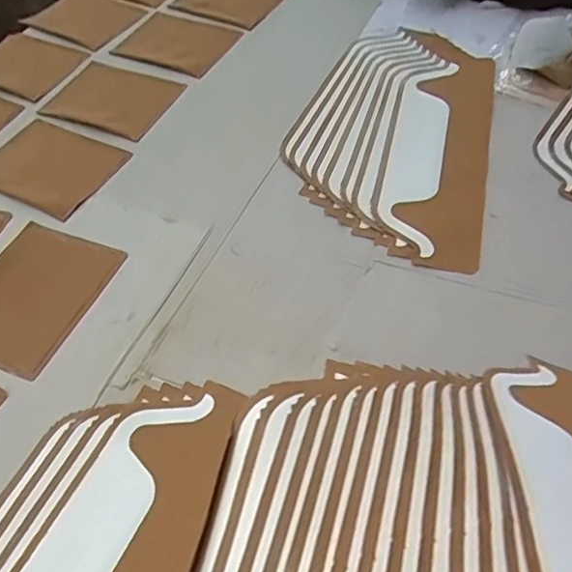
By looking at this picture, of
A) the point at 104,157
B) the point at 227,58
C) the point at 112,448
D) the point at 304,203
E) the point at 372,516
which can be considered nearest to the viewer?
the point at 372,516

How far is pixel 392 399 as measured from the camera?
0.41 metres

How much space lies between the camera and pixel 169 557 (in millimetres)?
490

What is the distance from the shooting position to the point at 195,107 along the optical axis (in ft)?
2.86

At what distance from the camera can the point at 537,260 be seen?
661 millimetres

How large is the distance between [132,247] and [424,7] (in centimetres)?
71.1

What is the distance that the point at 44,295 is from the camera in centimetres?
63.5

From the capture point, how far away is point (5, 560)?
472 millimetres

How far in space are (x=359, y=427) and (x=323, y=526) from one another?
7.4cm

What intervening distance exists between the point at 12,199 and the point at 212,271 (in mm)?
316

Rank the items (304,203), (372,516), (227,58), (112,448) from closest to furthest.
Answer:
(372,516)
(112,448)
(304,203)
(227,58)

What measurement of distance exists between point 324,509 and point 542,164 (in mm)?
579

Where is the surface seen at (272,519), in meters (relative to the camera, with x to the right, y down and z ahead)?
(-0.008, 0.144, 0.346)

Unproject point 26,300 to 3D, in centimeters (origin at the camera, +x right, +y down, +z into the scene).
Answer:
(-29.1, 1.6, 63.1)

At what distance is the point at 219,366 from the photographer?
1.929 ft

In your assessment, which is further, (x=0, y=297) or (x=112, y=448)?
(x=0, y=297)

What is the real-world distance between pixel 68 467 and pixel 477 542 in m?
0.37

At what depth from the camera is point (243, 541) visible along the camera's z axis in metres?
0.34

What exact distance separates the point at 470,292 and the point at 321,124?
345 millimetres

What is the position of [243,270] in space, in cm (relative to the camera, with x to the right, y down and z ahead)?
(-5.1, -1.9, 66.0)

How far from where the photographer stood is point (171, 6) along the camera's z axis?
3.476 feet

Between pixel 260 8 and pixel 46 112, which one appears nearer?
pixel 46 112
